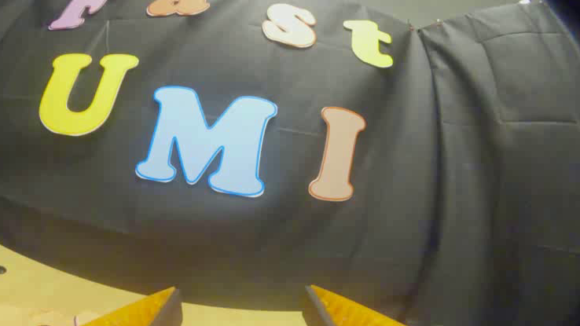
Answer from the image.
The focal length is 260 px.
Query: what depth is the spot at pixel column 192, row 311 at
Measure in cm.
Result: 46.7
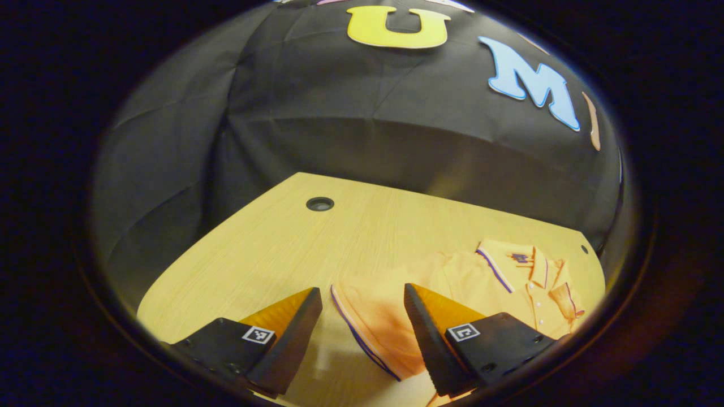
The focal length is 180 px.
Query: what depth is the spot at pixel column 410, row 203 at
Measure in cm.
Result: 39.5
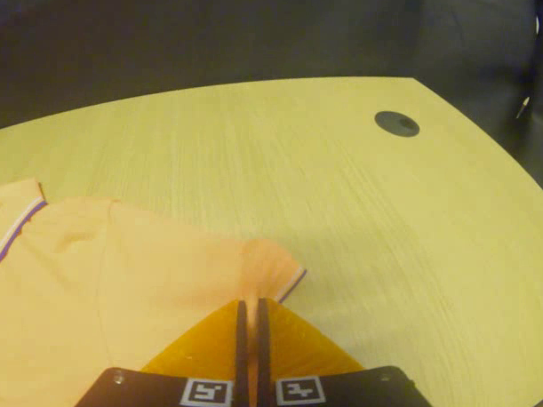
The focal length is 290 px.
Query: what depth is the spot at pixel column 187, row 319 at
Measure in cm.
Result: 14.5
